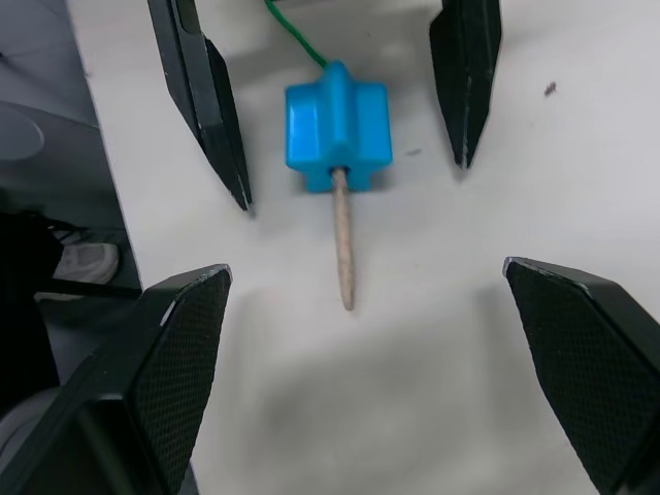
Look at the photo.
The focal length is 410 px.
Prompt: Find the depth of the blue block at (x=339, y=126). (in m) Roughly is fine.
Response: 0.11 meters

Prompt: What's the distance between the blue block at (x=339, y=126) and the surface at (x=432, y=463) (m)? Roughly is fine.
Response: 0.09 meters

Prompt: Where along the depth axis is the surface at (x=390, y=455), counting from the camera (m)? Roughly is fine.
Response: 0.11 meters

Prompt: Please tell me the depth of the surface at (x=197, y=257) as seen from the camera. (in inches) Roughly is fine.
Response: 5 inches

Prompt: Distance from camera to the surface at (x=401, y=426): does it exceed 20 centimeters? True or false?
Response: false

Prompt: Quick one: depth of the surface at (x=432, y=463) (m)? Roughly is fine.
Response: 0.11 meters

